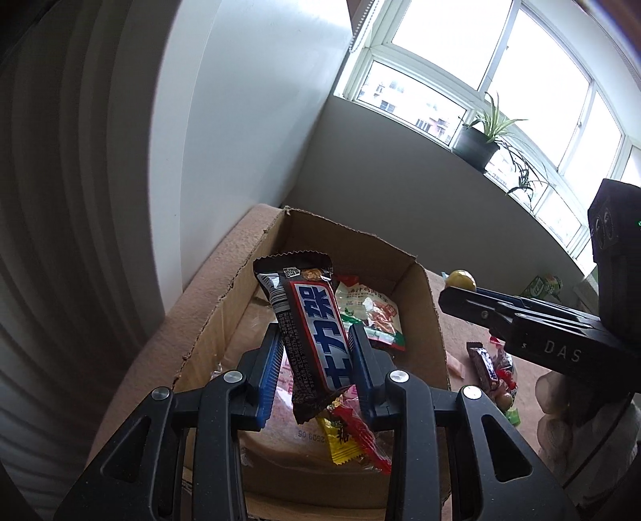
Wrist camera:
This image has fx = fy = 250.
- What's the extra depth of point [402, 212] beyond the open cardboard box at [424, 304]? Tell me briefly.
- 53.3 cm.
- distance camera the potted plant at [476, 144]
Tell me briefly.
- The depth is 58.4 cm.
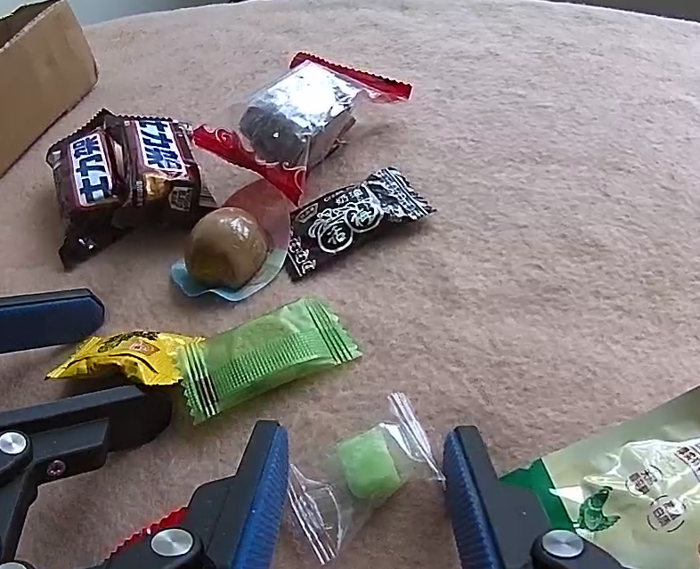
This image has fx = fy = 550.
- What's the extra depth of point [25, 96] beyond point [645, 320]? Tell me briefly.
- 12.3 cm.
- distance camera point [345, 428]
Tell me briefly.
- The depth is 13.3 cm.
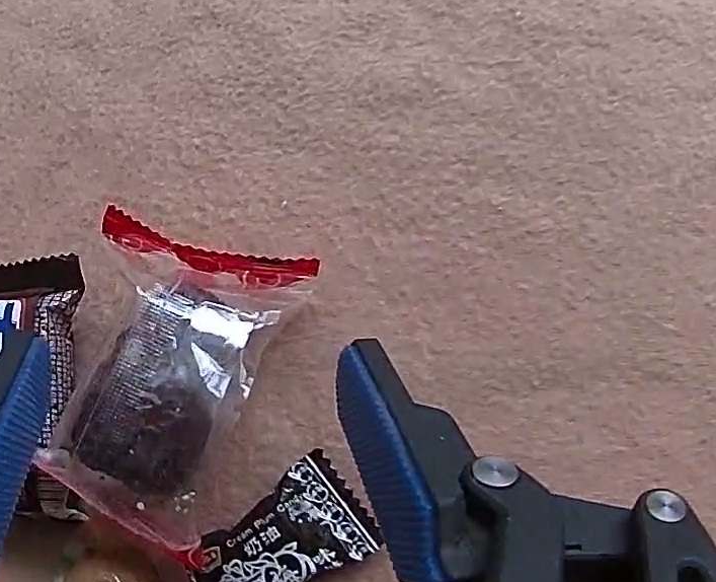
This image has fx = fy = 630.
- distance camera point [550, 295]
Tell me briefly.
- The depth is 14.8 cm.
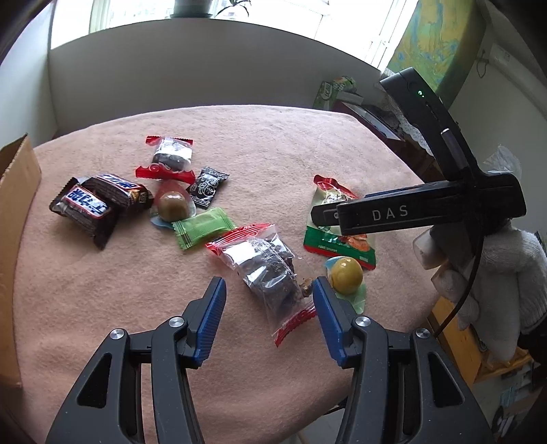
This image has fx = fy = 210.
- distance camera point [178, 149]
Tell me briefly.
- The depth is 16.9 cm.
